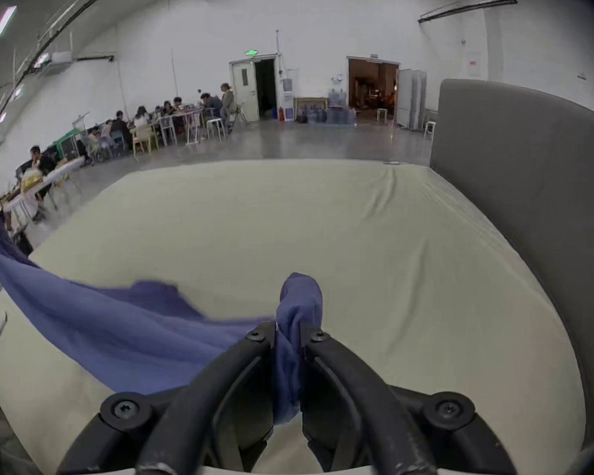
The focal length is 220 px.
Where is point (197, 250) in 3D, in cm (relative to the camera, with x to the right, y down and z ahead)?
(-26.0, 3.5, 52.2)

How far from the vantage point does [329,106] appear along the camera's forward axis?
5842 mm

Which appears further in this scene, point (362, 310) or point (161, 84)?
point (161, 84)

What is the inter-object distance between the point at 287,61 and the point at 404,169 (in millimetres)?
6487

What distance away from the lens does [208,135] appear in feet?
16.447

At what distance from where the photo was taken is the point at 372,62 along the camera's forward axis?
4.968 metres

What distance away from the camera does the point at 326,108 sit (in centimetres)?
583.9

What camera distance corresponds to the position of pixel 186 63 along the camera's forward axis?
15.714ft

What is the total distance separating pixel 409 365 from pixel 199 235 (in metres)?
0.586

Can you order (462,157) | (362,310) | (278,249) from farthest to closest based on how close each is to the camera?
1. (462,157)
2. (278,249)
3. (362,310)

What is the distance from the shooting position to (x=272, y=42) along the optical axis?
4.638 meters

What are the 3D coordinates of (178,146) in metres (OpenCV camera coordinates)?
(-3.089, -2.374, 4.728)

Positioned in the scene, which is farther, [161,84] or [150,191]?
[161,84]

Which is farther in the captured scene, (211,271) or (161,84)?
(161,84)

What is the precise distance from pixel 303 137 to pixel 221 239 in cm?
476.2

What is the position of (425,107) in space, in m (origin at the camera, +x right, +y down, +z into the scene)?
(3.984, -3.913, 5.024)

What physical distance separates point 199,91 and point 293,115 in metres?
3.289

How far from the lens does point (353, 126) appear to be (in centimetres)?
581.6

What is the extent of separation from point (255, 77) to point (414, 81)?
4856 mm

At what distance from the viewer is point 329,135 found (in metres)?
4.900

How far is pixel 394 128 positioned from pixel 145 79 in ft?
28.150

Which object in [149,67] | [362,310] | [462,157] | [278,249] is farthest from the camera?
[149,67]

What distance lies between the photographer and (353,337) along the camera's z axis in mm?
332
